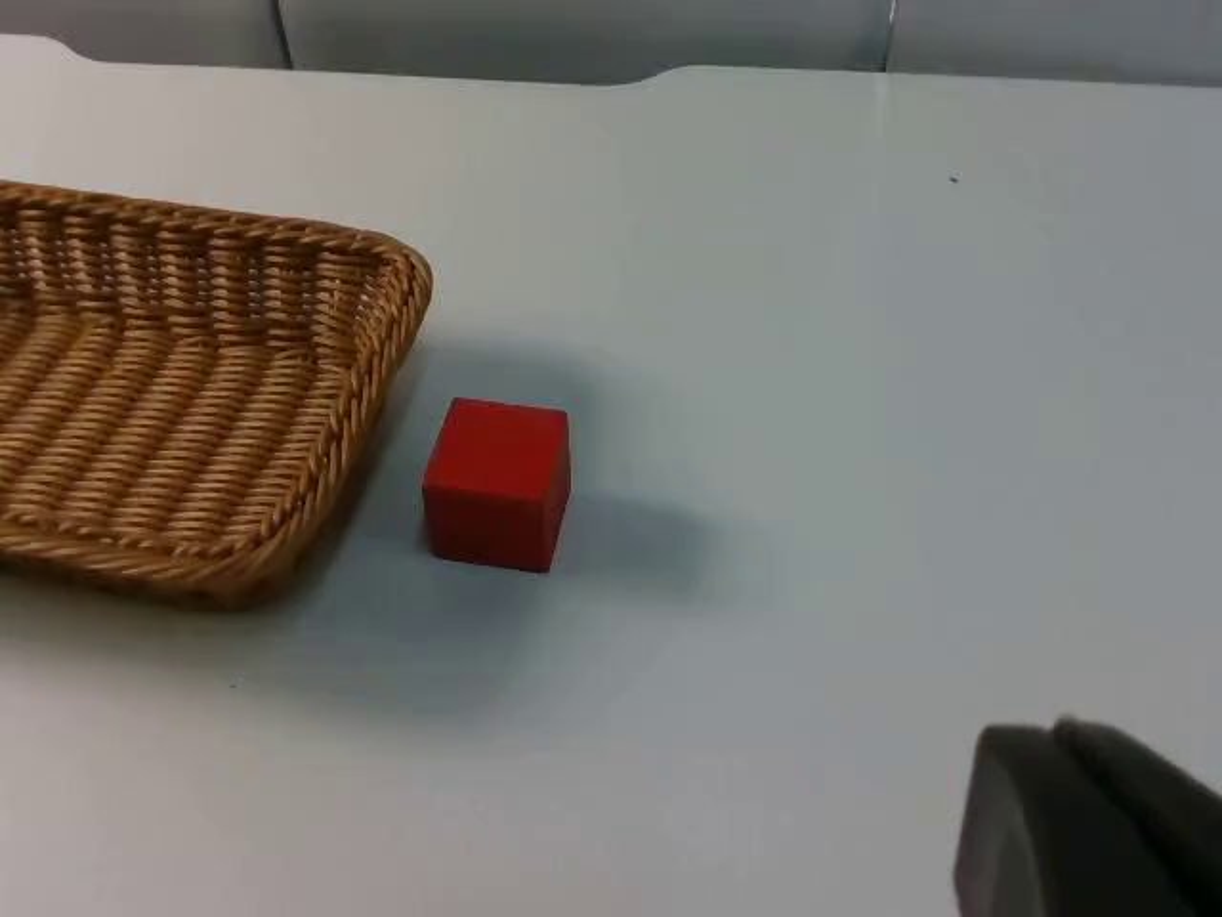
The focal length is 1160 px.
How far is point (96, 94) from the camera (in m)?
0.733
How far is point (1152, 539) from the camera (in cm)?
49.3
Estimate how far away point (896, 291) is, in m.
0.604
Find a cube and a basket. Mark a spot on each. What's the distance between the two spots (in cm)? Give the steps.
Cube: at (499, 484), depth ≈ 45.1 cm
Basket: at (365, 402), depth ≈ 47.7 cm
Offset in the image plane ≈ 6.6 cm
Depth offset = 47.7 − 45.1 = 2.6 cm
Straight-line distance = √(offset in the image plane² + depth offset²) = √(6.6² + 2.6²) = 7.1 cm
